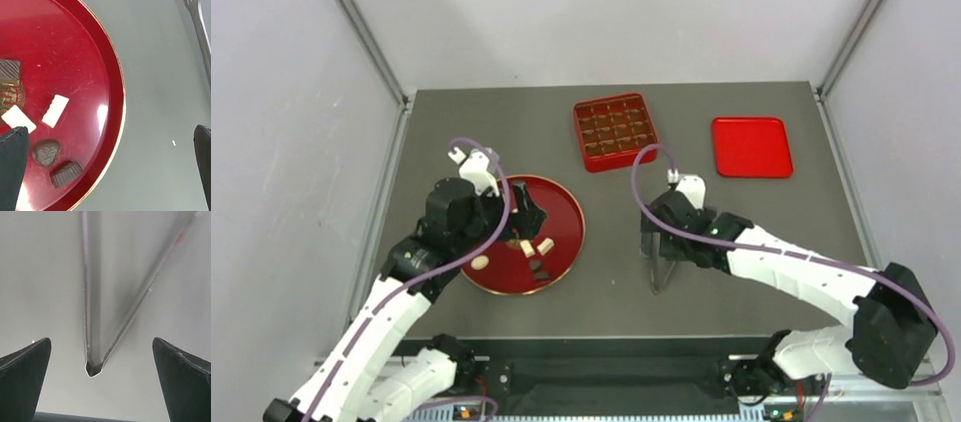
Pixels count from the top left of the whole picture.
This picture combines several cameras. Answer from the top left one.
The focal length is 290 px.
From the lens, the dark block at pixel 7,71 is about 316 mm away.
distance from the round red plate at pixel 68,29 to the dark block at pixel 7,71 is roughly 95 mm
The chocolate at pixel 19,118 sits 317 mm from the camera.
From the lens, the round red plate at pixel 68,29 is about 360 mm away.
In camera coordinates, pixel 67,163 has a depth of 343 mm.
